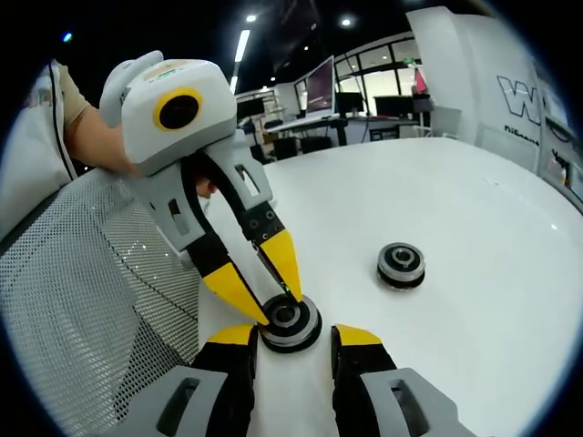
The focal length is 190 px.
Answer this for the image: the spot at (331, 264) closer to the camera than the spot at (402, 281)?
No

is the camera less than 70 mm away from the metal wheel @ (290, 320)
No

Between the spot at (394, 141) and the spot at (301, 239), which is further from where the shot was taken?
The spot at (394, 141)

I want the one farther from the camera, the spot at (295, 242) or the spot at (264, 353).
The spot at (295, 242)

camera to the spot at (341, 82) distance pls
3288 mm

